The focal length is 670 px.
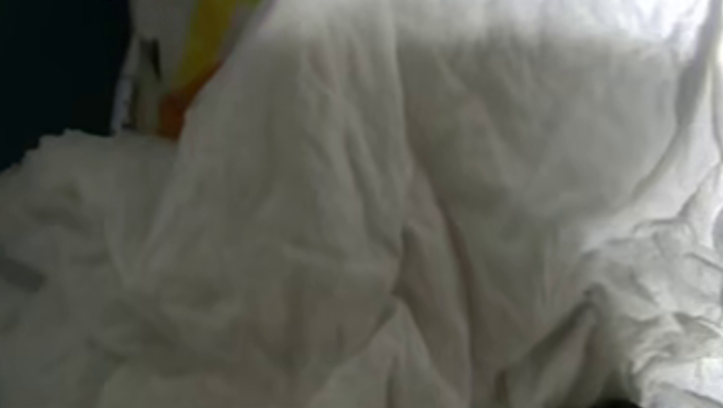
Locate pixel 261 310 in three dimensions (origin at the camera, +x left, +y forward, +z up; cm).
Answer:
(1.2, 7.7, -1.2)

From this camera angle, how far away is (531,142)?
86mm

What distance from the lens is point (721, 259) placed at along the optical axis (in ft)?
0.323

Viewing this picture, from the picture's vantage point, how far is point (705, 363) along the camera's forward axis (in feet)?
0.323

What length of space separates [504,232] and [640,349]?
27 millimetres

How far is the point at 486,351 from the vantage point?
0.086 m

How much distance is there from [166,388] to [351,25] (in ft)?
0.156

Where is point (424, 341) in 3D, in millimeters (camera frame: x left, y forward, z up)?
(-8, 83, -17)

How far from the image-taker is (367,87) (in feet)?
0.261

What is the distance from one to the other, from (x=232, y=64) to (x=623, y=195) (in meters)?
0.054

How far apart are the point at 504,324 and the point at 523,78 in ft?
0.102

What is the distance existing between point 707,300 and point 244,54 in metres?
0.073

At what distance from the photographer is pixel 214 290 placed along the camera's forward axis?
7.6cm

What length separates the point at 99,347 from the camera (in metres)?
0.076

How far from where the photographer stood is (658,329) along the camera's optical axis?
3.76 inches

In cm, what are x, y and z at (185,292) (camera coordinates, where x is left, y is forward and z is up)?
(2.1, 7.6, -1.0)

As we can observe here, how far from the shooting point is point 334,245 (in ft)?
0.252
